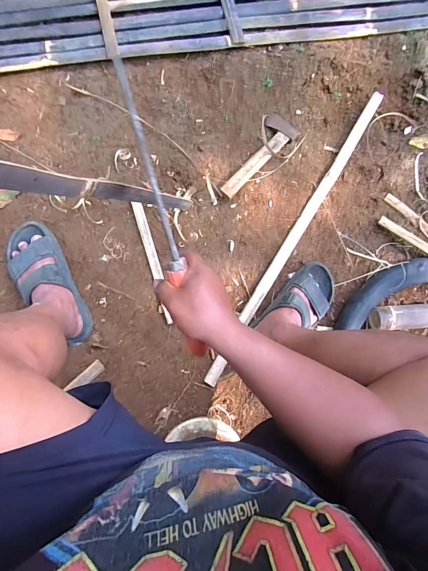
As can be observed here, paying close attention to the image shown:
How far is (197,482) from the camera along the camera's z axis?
0.826 ft

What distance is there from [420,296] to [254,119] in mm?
642

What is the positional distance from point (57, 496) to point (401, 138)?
1.08m

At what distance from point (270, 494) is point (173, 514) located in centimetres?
7.3

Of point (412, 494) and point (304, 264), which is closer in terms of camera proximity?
point (412, 494)

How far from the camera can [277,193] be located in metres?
0.83

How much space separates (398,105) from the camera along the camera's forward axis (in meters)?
0.90

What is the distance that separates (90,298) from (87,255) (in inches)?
4.13

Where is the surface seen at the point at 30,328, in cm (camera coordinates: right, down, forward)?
(-25.9, 6.1, 45.0)

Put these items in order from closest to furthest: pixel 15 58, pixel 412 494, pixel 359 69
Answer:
pixel 412 494 → pixel 15 58 → pixel 359 69

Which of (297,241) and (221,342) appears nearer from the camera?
(221,342)

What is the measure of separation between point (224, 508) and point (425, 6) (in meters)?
1.35

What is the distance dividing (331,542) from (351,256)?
29.17 inches

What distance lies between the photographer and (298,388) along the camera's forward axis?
34.1 centimetres

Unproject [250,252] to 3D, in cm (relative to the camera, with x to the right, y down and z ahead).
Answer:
(9.5, -8.6, 81.3)

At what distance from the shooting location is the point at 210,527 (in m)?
0.22

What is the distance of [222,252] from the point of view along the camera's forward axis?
2.631ft

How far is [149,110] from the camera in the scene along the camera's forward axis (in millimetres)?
835

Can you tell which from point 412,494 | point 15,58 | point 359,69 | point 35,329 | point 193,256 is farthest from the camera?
point 359,69

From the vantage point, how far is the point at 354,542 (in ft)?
0.60

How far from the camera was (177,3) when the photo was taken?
848mm

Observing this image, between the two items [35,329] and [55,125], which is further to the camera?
[55,125]

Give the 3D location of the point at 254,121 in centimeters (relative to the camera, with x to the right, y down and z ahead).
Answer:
(10.8, -44.0, 85.1)
